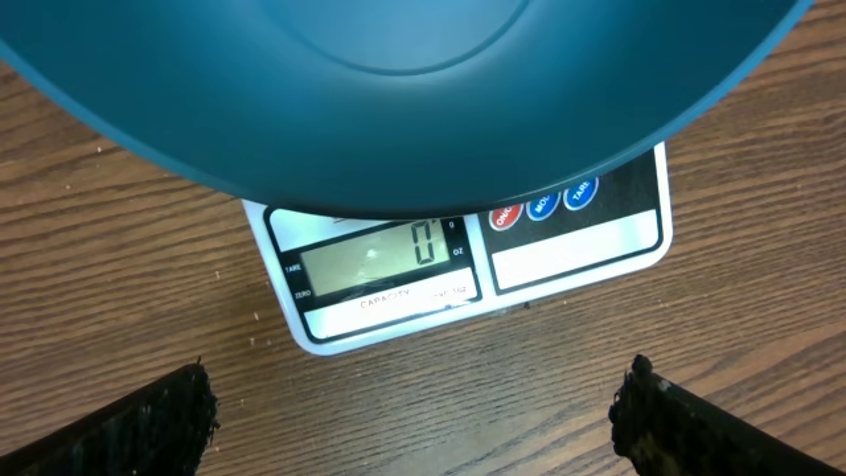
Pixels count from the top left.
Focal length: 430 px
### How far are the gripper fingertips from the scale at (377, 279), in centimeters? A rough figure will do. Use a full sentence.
The scale sits 7 centimeters from the gripper's fingertips.

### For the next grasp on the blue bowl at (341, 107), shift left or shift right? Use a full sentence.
For alignment with the blue bowl, the direction of travel is left.

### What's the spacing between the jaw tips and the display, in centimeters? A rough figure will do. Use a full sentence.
The distance from the fingertips to the display is 7 centimeters.

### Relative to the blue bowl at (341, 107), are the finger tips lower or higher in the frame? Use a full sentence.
The finger tips are lower in the frame.

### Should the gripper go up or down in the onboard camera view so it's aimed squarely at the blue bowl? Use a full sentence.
In the camera picture, the vertical way to aim at the blue bowl is up.

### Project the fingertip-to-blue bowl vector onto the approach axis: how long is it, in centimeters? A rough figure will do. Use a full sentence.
Depth-wise, along the approach, the blue bowl lies in front of the fingers by 6 centimeters.

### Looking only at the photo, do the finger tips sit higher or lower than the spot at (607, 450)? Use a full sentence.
In the photo, the finger tips appear higher than the spot at (607, 450).

